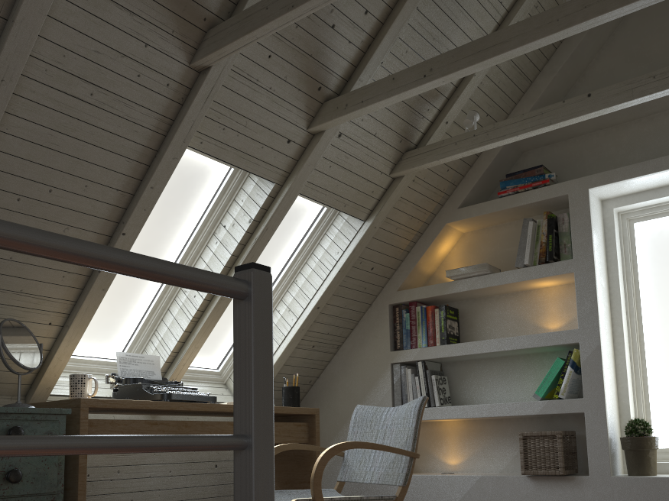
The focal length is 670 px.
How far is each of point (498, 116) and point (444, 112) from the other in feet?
1.42

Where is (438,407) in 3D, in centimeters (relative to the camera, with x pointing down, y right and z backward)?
(81, 54, -341)

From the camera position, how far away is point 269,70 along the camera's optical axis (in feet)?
8.35

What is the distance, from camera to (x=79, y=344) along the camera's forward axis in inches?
121

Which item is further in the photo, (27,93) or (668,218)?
(668,218)

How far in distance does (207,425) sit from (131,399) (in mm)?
331

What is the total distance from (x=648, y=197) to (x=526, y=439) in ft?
4.19

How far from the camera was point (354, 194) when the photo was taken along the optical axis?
319cm

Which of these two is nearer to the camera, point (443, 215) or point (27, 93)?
point (27, 93)

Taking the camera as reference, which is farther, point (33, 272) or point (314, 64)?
point (314, 64)

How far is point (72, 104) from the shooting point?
2.19m

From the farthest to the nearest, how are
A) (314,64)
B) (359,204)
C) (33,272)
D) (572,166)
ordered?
(572,166), (359,204), (314,64), (33,272)

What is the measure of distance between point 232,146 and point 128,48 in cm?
55

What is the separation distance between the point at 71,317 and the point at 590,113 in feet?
7.11

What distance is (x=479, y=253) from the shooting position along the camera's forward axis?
3.69 m

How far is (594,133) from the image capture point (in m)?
3.45

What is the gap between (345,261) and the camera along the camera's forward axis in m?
3.38

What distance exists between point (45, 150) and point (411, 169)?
1609 mm

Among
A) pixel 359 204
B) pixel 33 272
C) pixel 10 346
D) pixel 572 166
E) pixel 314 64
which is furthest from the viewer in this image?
pixel 572 166

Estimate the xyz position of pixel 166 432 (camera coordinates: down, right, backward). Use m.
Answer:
(0.72, -0.67, -2.62)

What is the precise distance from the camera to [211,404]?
2.78 m

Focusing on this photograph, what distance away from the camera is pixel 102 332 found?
3.11 metres

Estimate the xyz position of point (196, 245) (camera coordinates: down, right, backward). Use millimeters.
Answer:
(-18, -619, -3055)
